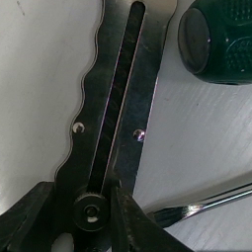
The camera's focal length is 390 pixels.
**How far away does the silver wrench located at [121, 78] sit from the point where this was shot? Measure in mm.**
About 150 mm

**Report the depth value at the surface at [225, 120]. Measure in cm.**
About 16.0 cm

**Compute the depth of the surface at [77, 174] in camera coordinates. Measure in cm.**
About 15.0 cm

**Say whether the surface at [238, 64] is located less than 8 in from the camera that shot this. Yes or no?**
Yes

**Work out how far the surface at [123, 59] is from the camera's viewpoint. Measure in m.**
About 0.150 m

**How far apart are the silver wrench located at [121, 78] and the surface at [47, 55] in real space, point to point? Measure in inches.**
About 1.1 in

